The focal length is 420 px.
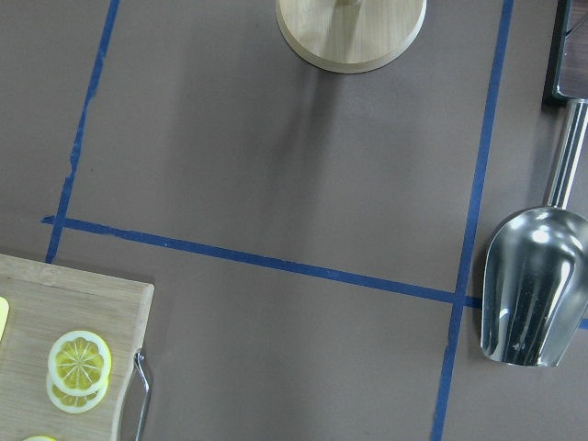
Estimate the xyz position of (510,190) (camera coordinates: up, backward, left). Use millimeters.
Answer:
(27, -409, -207)

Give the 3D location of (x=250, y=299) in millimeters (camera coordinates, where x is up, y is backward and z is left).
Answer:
(-77, -411, 43)

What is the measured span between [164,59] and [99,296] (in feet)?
0.81

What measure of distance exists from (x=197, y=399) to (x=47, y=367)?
0.469 ft

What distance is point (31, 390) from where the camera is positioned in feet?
1.30

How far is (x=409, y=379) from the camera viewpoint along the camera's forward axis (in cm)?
39.6

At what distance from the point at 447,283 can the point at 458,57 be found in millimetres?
224

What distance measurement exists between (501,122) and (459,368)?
0.787 feet

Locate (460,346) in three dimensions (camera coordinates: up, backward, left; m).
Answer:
(-0.119, -0.397, -0.155)

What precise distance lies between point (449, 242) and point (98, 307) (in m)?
0.34

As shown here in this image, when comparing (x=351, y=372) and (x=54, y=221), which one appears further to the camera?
(x=54, y=221)

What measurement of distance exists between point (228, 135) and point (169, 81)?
85mm

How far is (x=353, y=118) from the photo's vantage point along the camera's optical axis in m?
0.42

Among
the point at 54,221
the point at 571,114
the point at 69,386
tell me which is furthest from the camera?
the point at 54,221

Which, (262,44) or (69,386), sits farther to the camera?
(262,44)

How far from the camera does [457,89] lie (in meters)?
0.42

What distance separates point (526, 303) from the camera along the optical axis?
0.37 meters

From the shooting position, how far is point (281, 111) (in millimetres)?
428

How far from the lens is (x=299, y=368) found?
0.40 metres

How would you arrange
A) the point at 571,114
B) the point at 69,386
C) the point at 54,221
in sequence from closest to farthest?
the point at 571,114 → the point at 69,386 → the point at 54,221

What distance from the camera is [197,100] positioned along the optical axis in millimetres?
433

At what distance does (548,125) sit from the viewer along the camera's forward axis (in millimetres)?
413

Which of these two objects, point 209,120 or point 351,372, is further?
point 209,120
